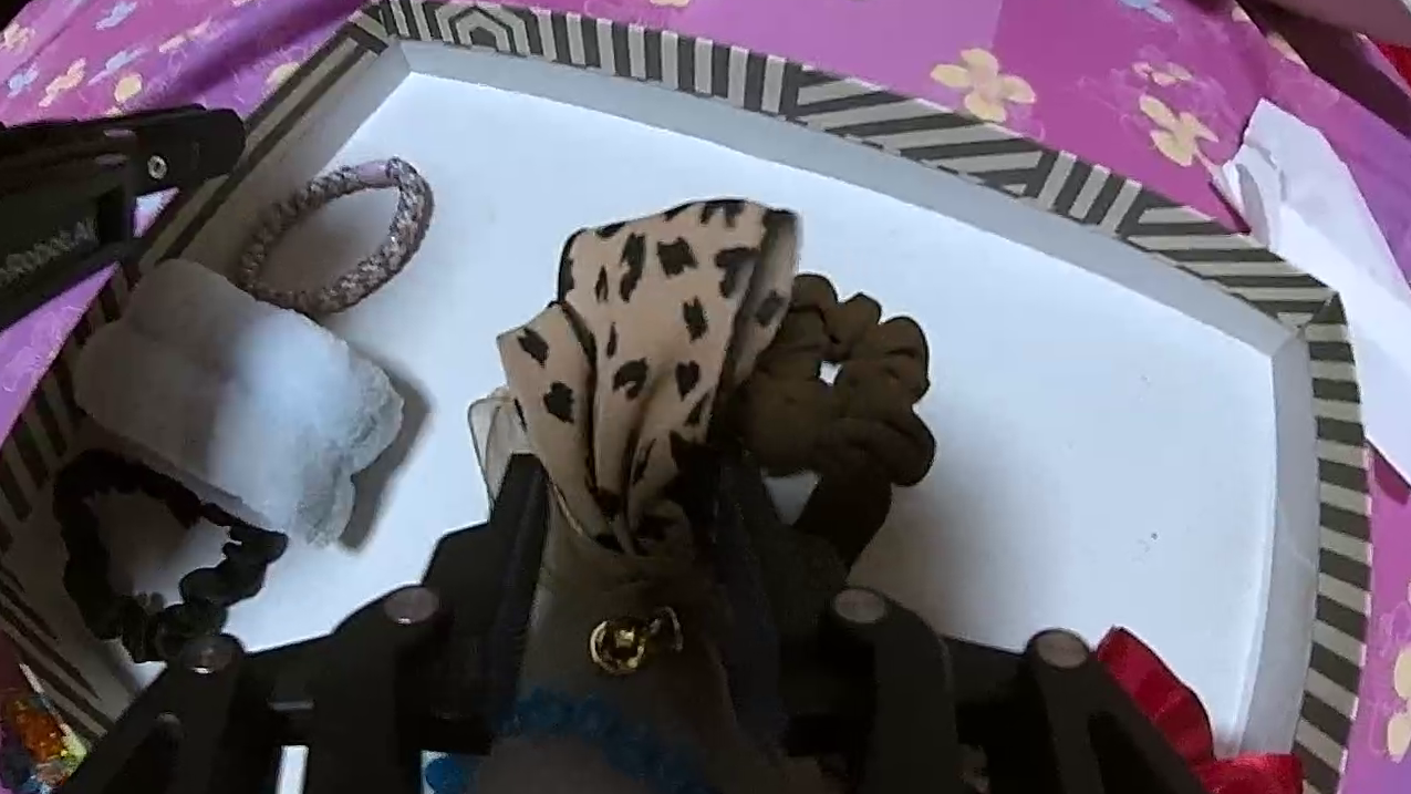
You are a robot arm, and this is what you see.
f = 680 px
**how wide is the leopard-print bow, more than 5.5 centimetres?**
no

**Camera distance of the fluffy white scrunchie? Report lengths in cm. A rough figure will do.**
12 centimetres

**How far are the glossy gold metal bell at pixel (x=616, y=641) and the leopard-print bow at pixel (x=655, y=342) from each other? Report lengths in cm. A rough figure will do.**
6 centimetres

